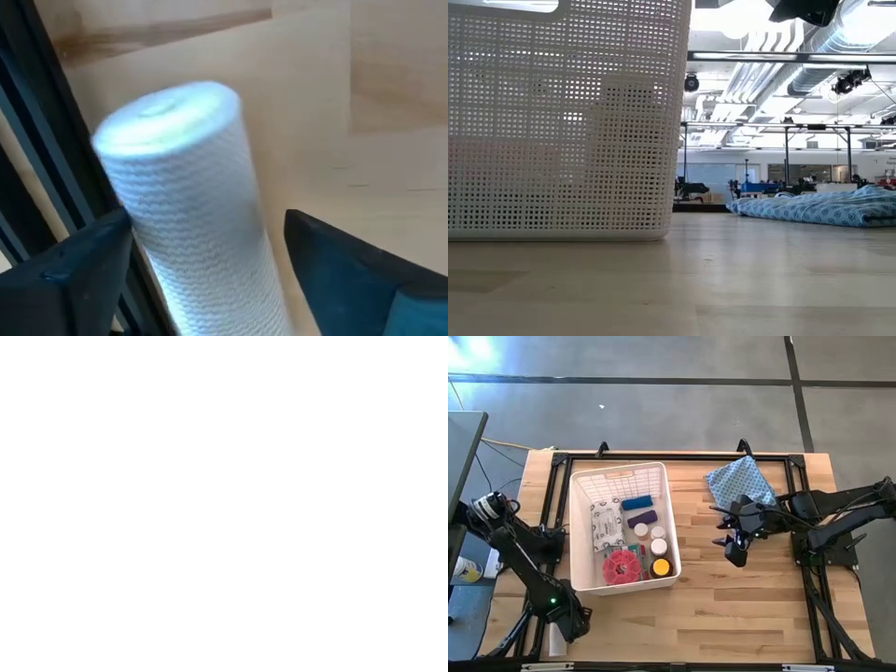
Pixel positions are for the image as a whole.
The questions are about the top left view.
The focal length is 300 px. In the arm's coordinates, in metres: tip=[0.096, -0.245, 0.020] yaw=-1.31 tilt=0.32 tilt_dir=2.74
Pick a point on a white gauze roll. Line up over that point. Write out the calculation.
White gauze roll: pixel (188, 200)
Where the gripper would land: (213, 223)
Error right in the image ≈ -0.005 m
Error up in the image ≈ 0.022 m
Image right, in the arm's axes = (cos(yaw), sin(yaw)) = (cos(-1.31), sin(-1.31)) = (0.258, -0.966)
Image up, in the arm's axes = (-sin(yaw), cos(yaw)) = (0.966, 0.258)
Move = error right × image right + error up × image up = -0.005 × (0.258, -0.966) + 0.022 × (0.966, 0.258) = (0.020, 0.011) m
New position = tip + move = (0.096, -0.245) + (0.020, 0.011) = (0.116, -0.234) m
Length of the move = √(0.020² + 0.011²) = 0.023 m
Lined up to begin with (within 0.02 m)? 0.023 ≥ 0.02, so no
